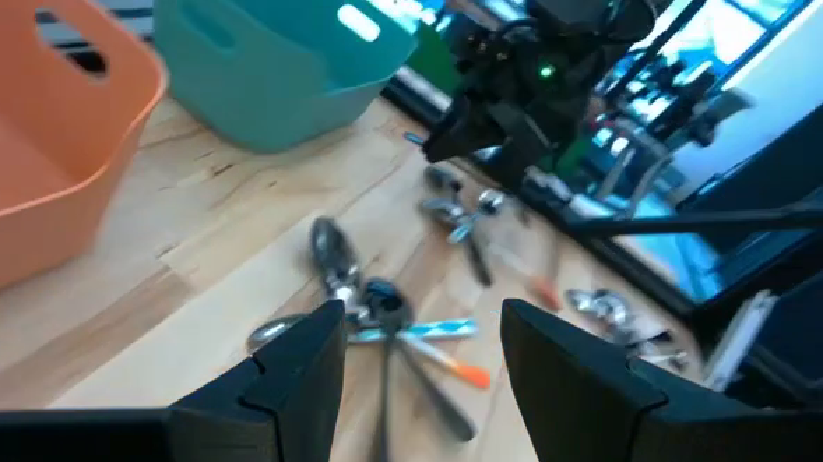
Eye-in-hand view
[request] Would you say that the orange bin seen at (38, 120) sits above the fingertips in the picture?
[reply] Yes.
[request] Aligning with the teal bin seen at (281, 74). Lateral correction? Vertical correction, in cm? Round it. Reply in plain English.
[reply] Jog 9 cm to the left and 6 cm up.
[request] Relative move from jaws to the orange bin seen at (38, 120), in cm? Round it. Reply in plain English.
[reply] Roughly 23 cm to the left, 3 cm up and 20 cm forward.
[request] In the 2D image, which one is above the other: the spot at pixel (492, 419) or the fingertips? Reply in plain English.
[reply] In the 2D image, the fingertips are above the spot at pixel (492, 419).
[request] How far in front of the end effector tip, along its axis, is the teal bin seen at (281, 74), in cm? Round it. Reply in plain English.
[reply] 29 cm or so.
